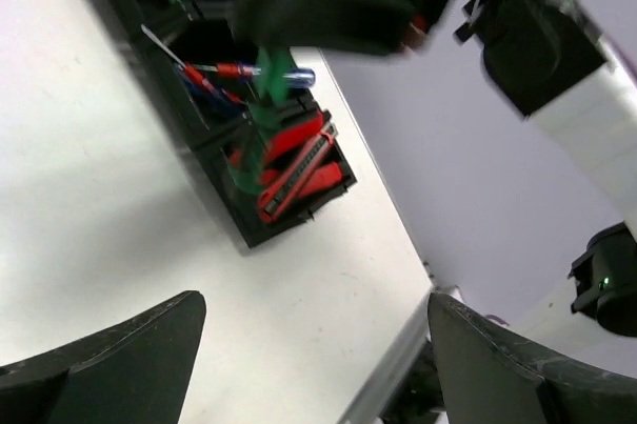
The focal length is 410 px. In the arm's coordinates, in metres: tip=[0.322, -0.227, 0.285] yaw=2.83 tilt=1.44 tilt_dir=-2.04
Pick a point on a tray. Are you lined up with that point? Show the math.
Tray: at (226, 196)
Spot straight below the gripper: (60, 388)
Error right in the image: about 0.097 m
Error up in the image: about 0.212 m
Image right, in the arm's axes = (cos(yaw), sin(yaw)) = (cos(2.83), sin(2.83)) = (-0.952, 0.307)
Image up, in the arm's axes = (-sin(yaw), cos(yaw)) = (-0.307, -0.952)
Move = error right * image right + error up * image up = 0.097 * (-0.952, 0.307) + 0.212 * (-0.307, -0.952) = (-0.157, -0.172) m
New position = tip + move = (0.322, -0.227) + (-0.157, -0.172) = (0.165, -0.399) m
Distance to move = sqrt((-0.157)^2 + (-0.172)^2) = 0.233 m
Lined up (within 0.02 m)? 0.233 >= 0.02, so no
